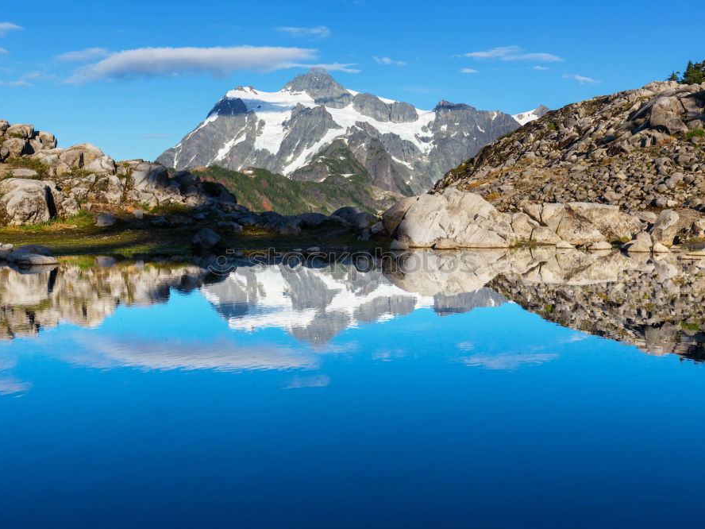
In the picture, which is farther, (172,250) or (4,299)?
(172,250)

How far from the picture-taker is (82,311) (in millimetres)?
27745

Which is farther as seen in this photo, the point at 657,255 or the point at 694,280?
the point at 657,255

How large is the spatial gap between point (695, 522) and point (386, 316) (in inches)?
718

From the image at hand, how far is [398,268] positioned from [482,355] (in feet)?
93.5

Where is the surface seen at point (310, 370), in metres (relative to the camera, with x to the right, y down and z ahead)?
(-1.20, 3.00, 17.78)

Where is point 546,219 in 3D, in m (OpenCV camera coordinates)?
(23.72, -5.48, 77.30)

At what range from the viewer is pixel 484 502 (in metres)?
9.77

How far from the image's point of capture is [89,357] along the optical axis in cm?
1946

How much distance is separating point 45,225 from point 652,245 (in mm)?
68319

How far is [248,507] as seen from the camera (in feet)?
31.5

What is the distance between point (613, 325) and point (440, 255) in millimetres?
37863

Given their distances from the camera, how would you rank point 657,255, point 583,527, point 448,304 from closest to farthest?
point 583,527
point 448,304
point 657,255

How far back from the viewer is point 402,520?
9207 millimetres

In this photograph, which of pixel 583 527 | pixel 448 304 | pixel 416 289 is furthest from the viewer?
pixel 416 289

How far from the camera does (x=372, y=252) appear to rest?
66.3m

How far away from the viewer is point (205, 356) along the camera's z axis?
64.6 ft

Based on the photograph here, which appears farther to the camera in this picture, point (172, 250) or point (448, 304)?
point (172, 250)

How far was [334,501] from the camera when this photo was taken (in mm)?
9755

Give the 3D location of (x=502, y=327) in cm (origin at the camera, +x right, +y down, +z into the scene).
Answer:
(576, 243, 2431)

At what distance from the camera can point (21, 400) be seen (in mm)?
15061

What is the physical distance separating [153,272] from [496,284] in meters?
24.2

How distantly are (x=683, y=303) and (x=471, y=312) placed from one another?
32.0 ft
